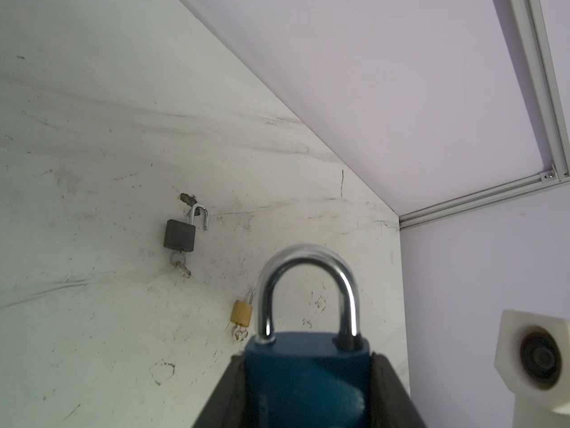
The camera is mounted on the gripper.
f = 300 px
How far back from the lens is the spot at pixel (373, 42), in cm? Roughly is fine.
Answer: 48cm
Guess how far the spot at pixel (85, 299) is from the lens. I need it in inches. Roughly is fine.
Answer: 11in
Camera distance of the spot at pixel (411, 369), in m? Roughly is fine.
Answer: 0.73m
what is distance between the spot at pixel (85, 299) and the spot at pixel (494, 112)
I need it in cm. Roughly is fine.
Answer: 68cm
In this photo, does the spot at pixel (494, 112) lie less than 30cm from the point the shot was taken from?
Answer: no
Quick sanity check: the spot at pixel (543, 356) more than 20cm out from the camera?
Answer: no
